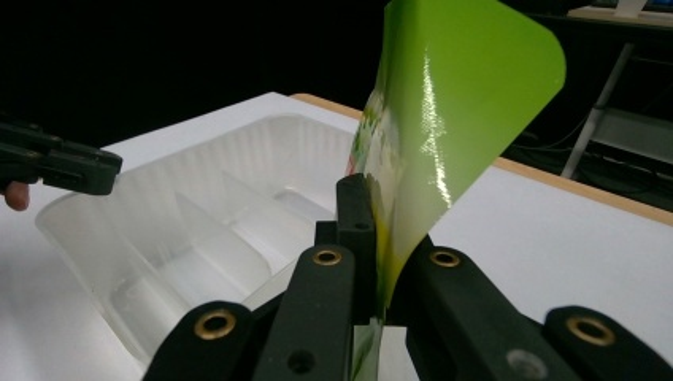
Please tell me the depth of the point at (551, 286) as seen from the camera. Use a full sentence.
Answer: The image puts the point at (551, 286) at a depth of 29.0 cm.
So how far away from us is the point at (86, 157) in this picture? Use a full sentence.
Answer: The point at (86, 157) appears at a camera distance of 24.4 cm.
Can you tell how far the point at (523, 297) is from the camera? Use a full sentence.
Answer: The camera sees the point at (523, 297) at a depth of 28.1 cm.
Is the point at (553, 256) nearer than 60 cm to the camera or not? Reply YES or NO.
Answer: YES.
